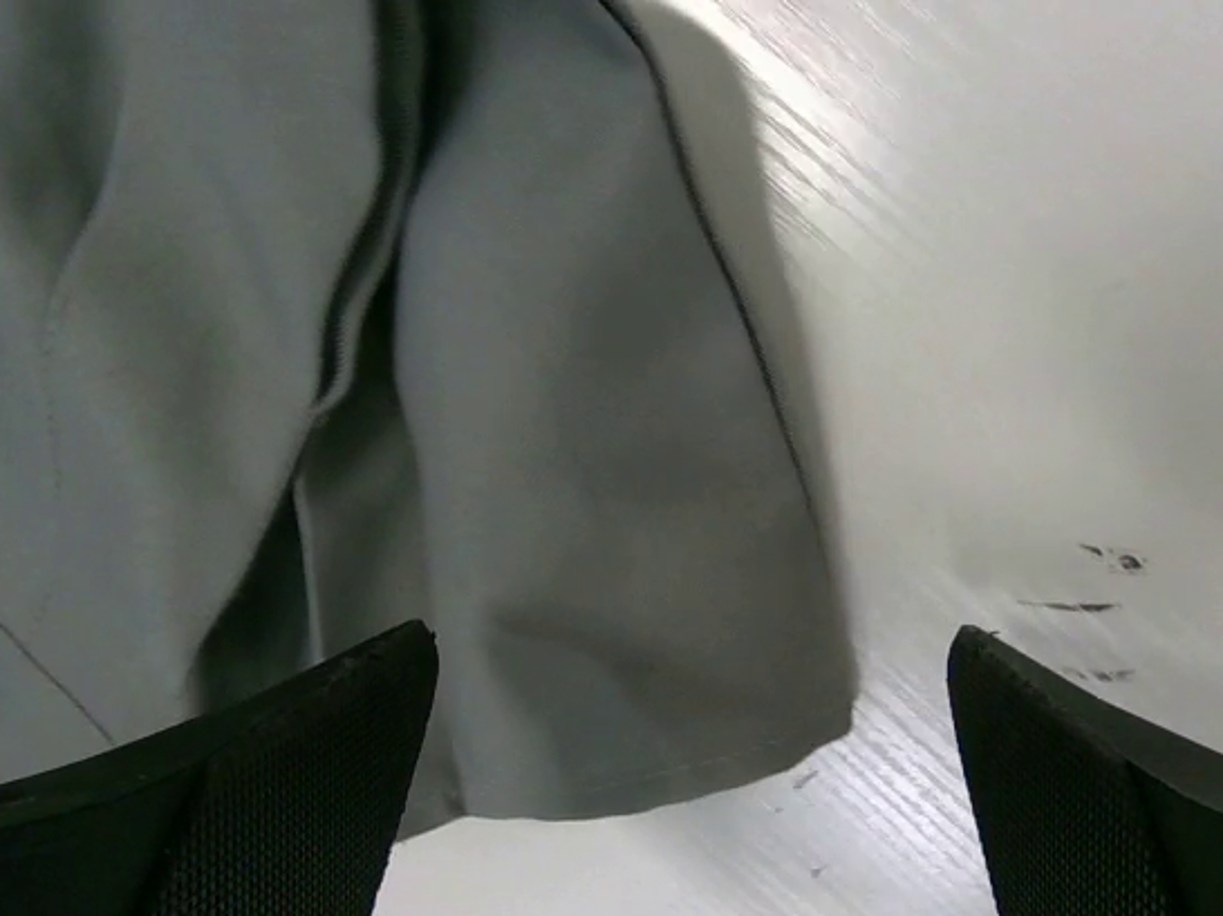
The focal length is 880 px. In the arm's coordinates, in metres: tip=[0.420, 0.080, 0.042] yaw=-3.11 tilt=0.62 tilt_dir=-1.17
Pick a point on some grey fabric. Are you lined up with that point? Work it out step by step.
Grey fabric: at (247, 471)
Where the gripper would land if lowered straight down: (720, 601)
Gap right in the image ≈ -0.087 m
Gap up in the image ≈ 0.025 m
Image right, in the arm's axes = (cos(yaw), sin(yaw)) = (cos(-3.11), sin(-3.11)) = (-1.000, -0.032)
Image up, in the arm's axes = (-sin(yaw), cos(yaw)) = (0.032, -1.000)
Move = gap right * image right + gap up * image up = -0.087 * (-1.000, -0.032) + 0.025 * (0.032, -1.000) = (0.088, -0.022) m
Target = tip + move = (0.420, 0.080) + (0.088, -0.022) = (0.508, 0.058) m
Distance to move = sqrt(0.088^2 + (-0.022)^2) = 0.091 m
Lined up (within 0.02 m)? 0.091 >= 0.02, so no
